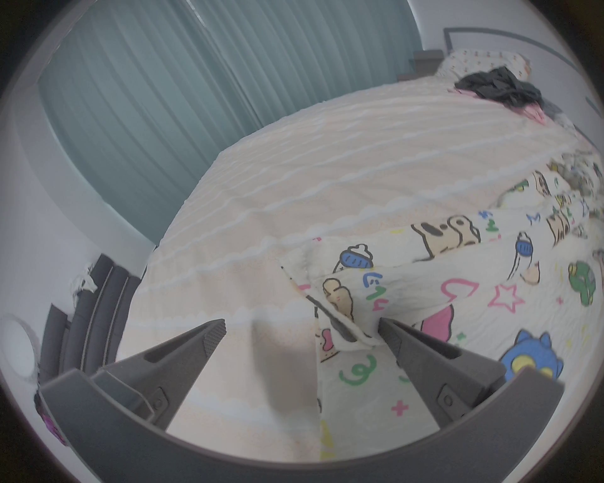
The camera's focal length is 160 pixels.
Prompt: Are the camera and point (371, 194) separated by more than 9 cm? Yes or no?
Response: Yes.

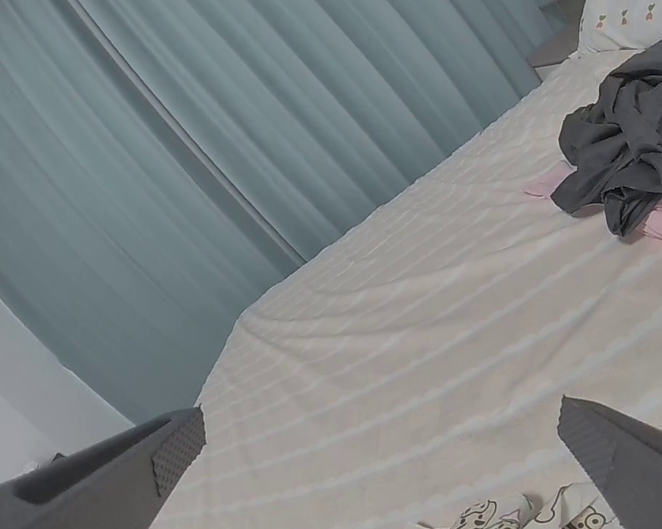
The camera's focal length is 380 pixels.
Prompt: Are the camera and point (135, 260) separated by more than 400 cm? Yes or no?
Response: No.

